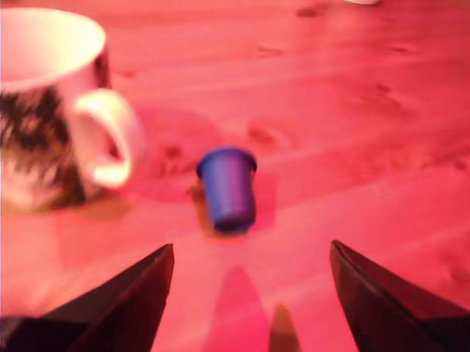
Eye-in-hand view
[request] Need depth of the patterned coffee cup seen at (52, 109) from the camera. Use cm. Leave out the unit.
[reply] 14.4
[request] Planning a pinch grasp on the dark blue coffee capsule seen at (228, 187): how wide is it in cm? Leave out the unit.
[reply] 2.7
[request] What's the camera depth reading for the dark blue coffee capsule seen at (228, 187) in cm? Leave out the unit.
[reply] 17.5
